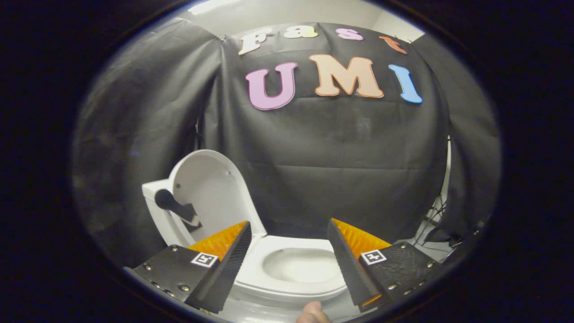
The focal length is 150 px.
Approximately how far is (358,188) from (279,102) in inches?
25.98

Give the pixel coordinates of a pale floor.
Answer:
(423, 235)

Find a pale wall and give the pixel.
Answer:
(287, 13)

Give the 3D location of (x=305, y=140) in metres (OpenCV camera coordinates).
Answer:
(0.073, -0.152, 0.708)

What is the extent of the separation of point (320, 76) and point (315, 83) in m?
0.060

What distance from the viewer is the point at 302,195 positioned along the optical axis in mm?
737

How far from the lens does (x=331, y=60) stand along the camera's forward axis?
597 mm

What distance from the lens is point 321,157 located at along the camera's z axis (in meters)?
0.693

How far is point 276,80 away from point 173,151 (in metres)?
0.708

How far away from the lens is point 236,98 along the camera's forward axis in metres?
0.792

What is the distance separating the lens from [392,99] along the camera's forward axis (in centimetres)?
55.4

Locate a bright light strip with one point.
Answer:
[210,5]

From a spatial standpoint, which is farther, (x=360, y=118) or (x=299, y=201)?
(x=299, y=201)

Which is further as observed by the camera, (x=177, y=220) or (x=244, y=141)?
(x=244, y=141)

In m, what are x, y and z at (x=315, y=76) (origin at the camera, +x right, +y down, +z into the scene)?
(0.136, -0.565, 0.641)

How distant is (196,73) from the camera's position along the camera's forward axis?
59.6 centimetres

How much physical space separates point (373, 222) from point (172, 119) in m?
1.213

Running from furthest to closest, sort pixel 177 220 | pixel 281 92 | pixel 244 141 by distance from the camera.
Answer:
1. pixel 244 141
2. pixel 281 92
3. pixel 177 220

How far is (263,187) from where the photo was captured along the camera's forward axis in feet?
2.616

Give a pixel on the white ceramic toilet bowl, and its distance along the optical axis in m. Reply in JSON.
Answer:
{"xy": [296, 268], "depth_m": 0.421}

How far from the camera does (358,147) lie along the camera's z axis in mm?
640
